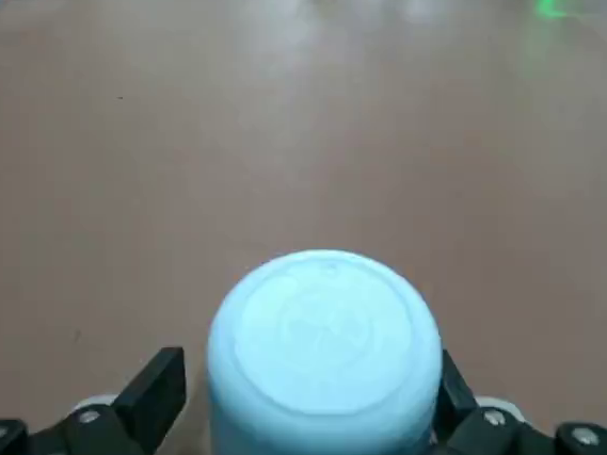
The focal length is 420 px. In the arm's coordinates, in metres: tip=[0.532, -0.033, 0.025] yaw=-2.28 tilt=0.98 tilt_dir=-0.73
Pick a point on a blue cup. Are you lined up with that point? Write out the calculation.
Blue cup: pixel (326, 343)
Going straight down, the gripper lands at: (307, 355)
Offset right in the picture: about 0.006 m
Offset up in the picture: about -0.027 m, ignoring height (the point only appears above the landing spot because of the viewpoint)
Picture right, in the arm's axes = (cos(yaw), sin(yaw)) = (cos(-2.28), sin(-2.28)) = (-0.651, -0.759)
Picture up, in the arm's axes = (-sin(yaw), cos(yaw)) = (0.759, -0.651)
Move = offset right * picture right + offset up * picture up = 0.006 * (-0.651, -0.759) + (-0.027) * (0.759, -0.651) = (-0.024, 0.013) m
New position = tip + move = (0.532, -0.033) + (-0.024, 0.013) = (0.508, -0.020) m
Length of the move = sqrt((-0.024)^2 + 0.013^2) = 0.027 m
Lined up (within 0.02 m)? 0.027 >= 0.02, so no
